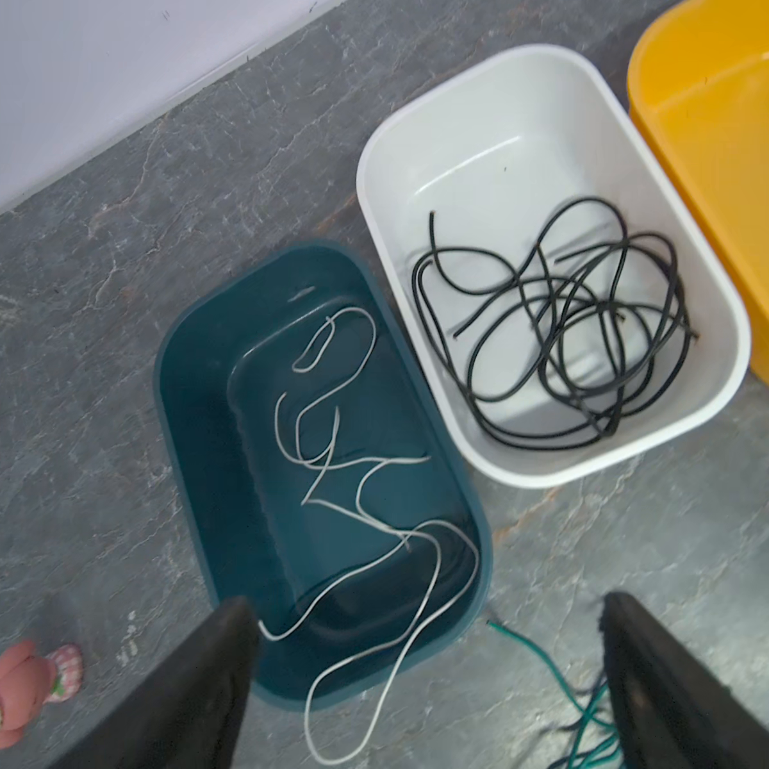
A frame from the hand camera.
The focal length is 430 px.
Tell me the along-axis distance from the gripper's tips to the teal tub @ (x=195, y=412). Use a full sentence.

Along the gripper's pointing direction, the teal tub @ (x=195, y=412) lies ahead of the fingertips by 8.1 inches.

Looking down from my wrist, is the pink toy @ (x=16, y=693) off to my left?

yep

Sideways distance, fingertips to the white tub @ (x=529, y=59)? Use a full sentence.

The left-right offset of the white tub @ (x=529, y=59) with respect to the end effector is 2.9 inches to the right.

Find the left/right offset of the teal tub @ (x=195, y=412) relative to the tips of the gripper. Use a full sentence.

The left/right gap between the gripper fingers and the teal tub @ (x=195, y=412) measures 6.1 inches to the left.

What's the distance to the pink toy @ (x=16, y=693) from the camera position? Use a full sentence.

From the lens, the pink toy @ (x=16, y=693) is about 11.5 inches away.

